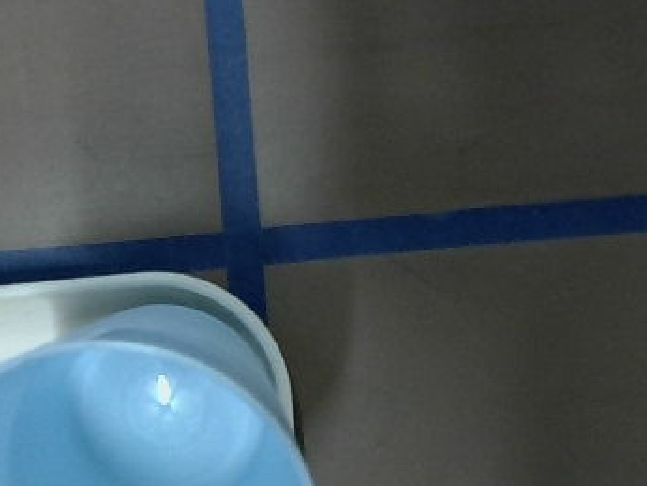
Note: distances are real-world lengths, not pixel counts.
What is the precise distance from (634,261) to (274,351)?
99 millimetres

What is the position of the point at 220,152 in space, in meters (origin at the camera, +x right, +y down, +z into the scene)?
(-0.027, -0.024, 0.228)

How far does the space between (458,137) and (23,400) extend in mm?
127

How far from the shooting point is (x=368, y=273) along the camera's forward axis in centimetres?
23.4

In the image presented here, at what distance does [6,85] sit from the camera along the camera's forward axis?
22.2 cm

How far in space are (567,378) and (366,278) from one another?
6.1cm

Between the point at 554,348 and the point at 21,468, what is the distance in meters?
0.140

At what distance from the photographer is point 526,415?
242 millimetres

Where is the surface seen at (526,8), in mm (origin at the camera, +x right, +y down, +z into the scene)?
(52, -61, 228)

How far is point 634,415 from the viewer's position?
0.243 metres

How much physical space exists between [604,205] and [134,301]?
127mm

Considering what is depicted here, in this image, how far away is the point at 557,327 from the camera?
0.784 feet

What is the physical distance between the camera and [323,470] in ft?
0.791

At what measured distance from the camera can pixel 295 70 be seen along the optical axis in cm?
22.6

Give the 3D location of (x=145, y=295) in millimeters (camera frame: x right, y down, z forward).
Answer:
(-47, 14, 225)

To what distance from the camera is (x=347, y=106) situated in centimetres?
22.8

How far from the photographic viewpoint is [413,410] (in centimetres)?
24.0

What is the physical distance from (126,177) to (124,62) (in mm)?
30
